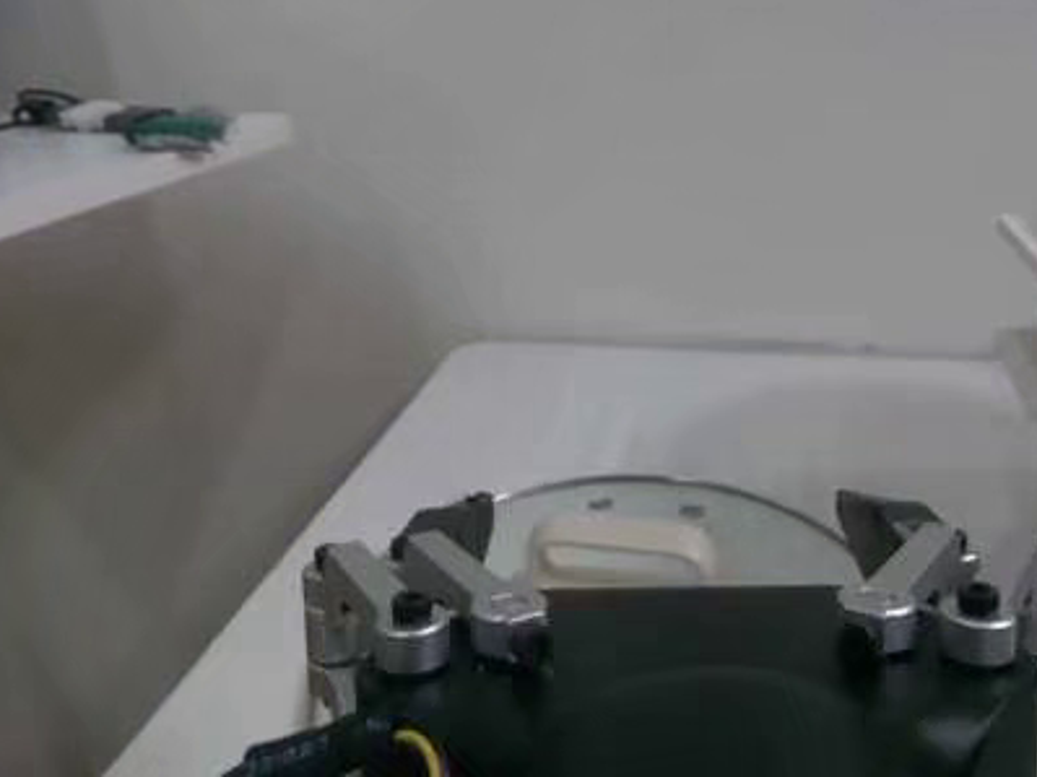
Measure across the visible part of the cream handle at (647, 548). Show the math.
True size ~ 8.2 cm
Edges: (528, 550), (713, 547)
Apparent size = sqrt((713 - 528)**2 + (550 - 547)**2) = 185 px
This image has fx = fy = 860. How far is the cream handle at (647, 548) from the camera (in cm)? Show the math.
Distance from the camera = focal length * true size / apparent size = 860 * 8.2 / 185 = 38.1 cm
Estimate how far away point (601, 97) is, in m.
0.670
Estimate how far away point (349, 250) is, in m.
0.752
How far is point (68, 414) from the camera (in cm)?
86.3
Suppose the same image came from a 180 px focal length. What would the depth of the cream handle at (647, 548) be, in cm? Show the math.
Distance from the camera = focal length * true size / apparent size = 180 * 8.2 / 185 = 8.0 cm
